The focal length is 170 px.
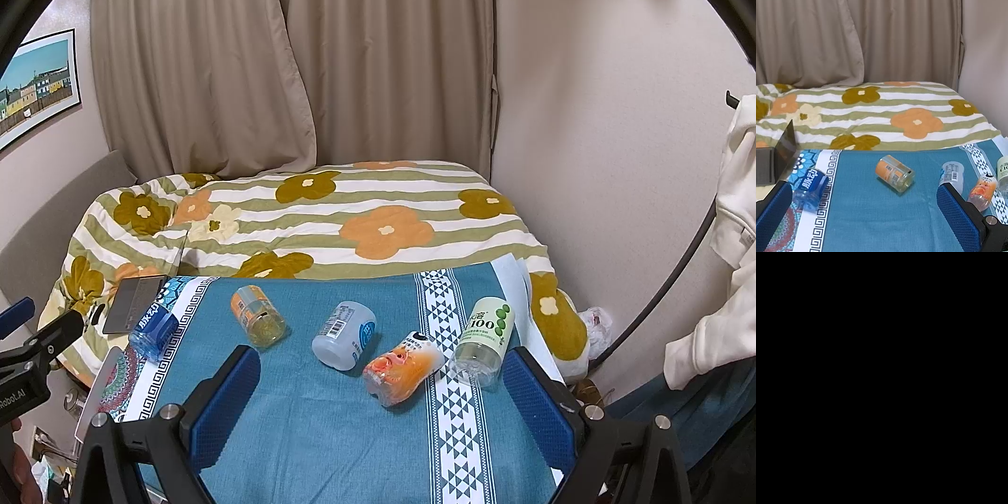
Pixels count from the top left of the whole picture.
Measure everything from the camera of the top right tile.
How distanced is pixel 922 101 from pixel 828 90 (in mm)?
690

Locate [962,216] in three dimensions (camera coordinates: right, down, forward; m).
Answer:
(0.044, 0.047, 0.075)

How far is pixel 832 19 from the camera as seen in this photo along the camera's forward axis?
3.553ft

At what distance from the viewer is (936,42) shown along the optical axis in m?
1.354

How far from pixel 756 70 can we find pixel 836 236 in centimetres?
153.3

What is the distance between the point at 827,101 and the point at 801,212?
88.5 centimetres

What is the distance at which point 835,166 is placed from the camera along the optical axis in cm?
44.8

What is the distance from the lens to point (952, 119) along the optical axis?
951 millimetres

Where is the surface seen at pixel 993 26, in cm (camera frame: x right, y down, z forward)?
(78.7, -69.1, 85.8)

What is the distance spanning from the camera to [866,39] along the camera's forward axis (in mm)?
1294

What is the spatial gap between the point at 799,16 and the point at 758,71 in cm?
61.1

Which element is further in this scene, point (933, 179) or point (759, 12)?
point (759, 12)

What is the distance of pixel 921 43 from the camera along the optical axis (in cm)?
134.6

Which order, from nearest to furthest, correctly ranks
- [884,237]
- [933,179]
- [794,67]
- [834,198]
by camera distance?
[884,237] < [834,198] < [933,179] < [794,67]

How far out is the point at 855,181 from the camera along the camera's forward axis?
1.341ft

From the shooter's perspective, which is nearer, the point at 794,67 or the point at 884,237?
the point at 884,237

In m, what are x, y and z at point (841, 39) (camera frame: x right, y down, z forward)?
(-0.297, -0.673, 1.187)

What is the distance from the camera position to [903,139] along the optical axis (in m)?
0.827

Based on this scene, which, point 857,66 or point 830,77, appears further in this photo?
point 830,77

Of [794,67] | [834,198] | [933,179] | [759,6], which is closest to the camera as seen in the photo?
[834,198]

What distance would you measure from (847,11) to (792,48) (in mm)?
586

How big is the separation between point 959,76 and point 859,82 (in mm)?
908

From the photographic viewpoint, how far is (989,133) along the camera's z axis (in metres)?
0.776
